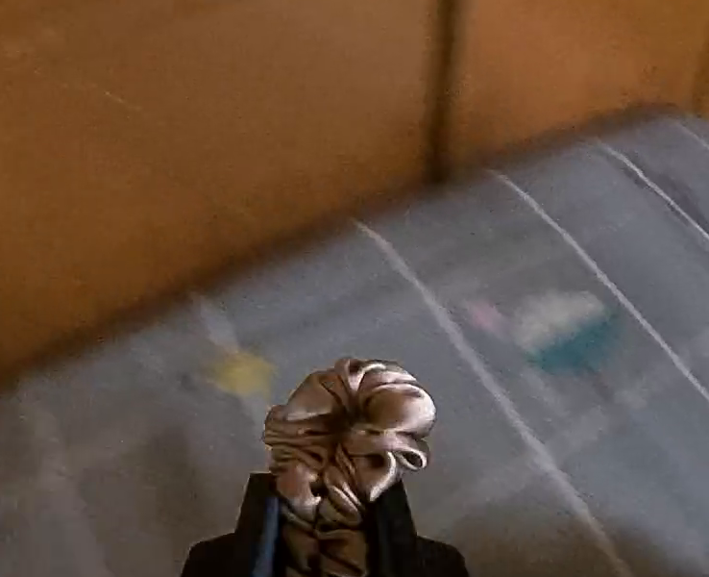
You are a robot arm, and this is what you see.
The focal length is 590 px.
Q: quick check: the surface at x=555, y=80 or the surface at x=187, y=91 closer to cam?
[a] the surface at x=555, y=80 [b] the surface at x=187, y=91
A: b
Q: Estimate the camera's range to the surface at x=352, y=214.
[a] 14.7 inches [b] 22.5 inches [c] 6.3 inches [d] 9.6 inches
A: a
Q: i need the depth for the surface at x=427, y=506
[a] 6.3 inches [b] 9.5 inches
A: b
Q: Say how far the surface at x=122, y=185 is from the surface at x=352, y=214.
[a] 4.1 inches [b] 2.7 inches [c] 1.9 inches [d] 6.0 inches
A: d
